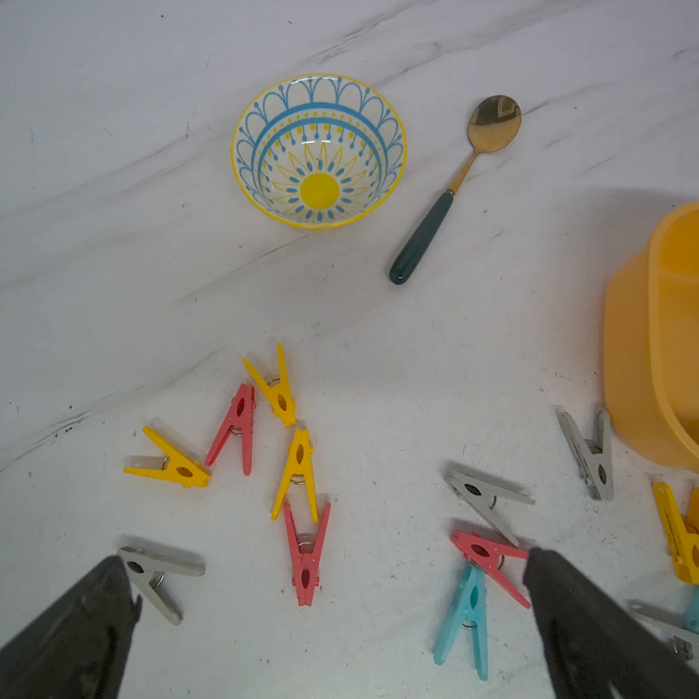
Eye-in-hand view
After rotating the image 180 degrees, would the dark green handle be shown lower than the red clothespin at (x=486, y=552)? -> yes
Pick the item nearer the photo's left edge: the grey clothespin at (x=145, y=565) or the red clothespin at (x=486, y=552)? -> the grey clothespin
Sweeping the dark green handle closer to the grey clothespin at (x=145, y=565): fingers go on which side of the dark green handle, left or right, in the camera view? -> right
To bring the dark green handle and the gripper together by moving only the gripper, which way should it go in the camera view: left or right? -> right
